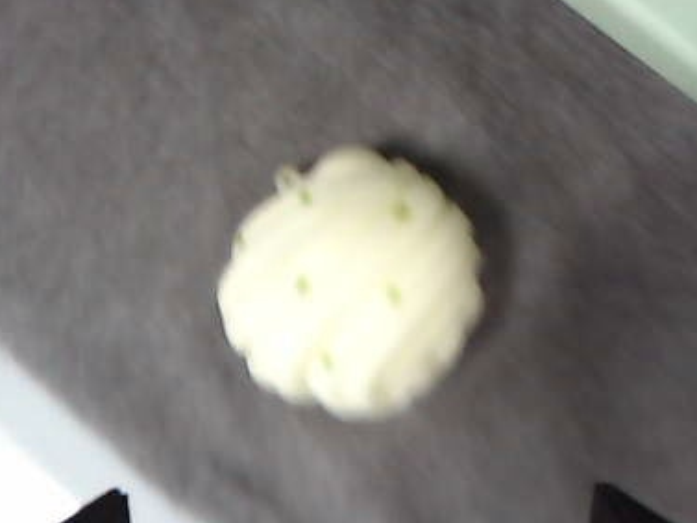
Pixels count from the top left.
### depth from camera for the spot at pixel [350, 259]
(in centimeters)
About 16.8 cm.

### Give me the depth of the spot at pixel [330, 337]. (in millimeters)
About 168 mm.

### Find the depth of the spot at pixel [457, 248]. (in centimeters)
About 17.2 cm.

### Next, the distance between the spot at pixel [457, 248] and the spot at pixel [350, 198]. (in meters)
About 0.024 m.

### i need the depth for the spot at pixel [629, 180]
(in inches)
About 7.1 in.

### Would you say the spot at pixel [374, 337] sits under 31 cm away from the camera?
Yes.

